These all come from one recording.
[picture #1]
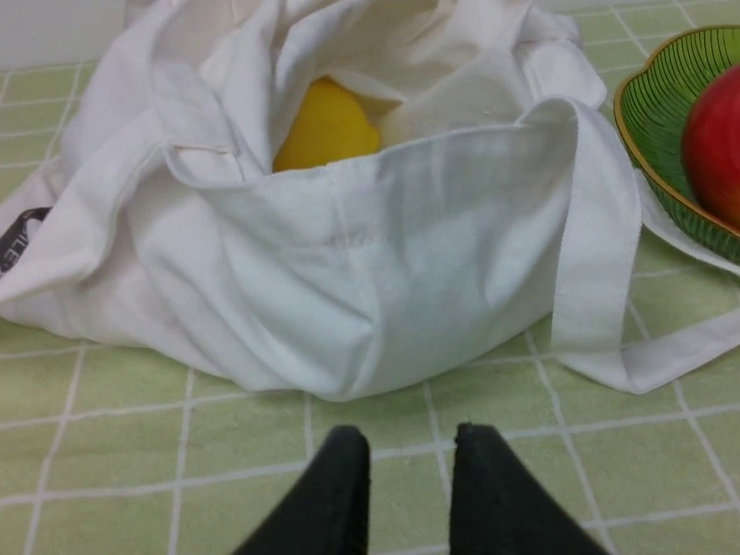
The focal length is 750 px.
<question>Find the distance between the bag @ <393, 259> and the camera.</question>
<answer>27.0 centimeters.</answer>
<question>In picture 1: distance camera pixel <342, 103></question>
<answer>35.2 centimeters.</answer>
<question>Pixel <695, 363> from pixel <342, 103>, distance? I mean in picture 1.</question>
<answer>19.5 centimeters.</answer>
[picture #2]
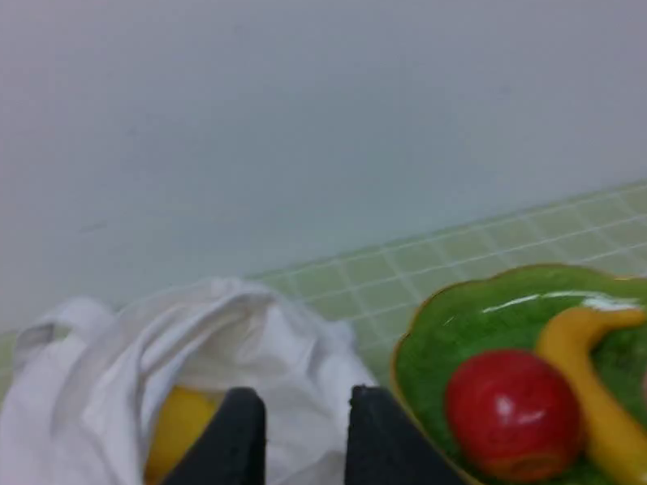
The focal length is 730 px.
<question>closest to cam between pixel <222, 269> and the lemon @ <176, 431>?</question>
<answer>The lemon @ <176, 431>.</answer>
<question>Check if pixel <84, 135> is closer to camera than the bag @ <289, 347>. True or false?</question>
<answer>False.</answer>
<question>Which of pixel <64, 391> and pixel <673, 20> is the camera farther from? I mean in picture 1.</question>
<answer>Pixel <673, 20>.</answer>
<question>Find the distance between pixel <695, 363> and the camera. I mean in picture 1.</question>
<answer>32.0 centimeters.</answer>
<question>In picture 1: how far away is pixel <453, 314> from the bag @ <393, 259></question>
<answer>3.4 centimeters.</answer>
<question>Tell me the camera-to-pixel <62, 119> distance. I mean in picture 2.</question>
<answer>52.7 centimeters.</answer>
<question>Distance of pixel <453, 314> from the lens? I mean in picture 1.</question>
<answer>28.4 centimeters.</answer>
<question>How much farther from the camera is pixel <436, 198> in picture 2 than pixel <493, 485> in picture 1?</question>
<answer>58.6 centimeters.</answer>
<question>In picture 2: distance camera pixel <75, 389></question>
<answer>39.7 centimeters.</answer>
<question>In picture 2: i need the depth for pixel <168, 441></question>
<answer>43.1 centimeters.</answer>
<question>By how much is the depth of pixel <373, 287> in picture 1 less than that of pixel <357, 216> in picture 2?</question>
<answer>38.9 centimeters.</answer>
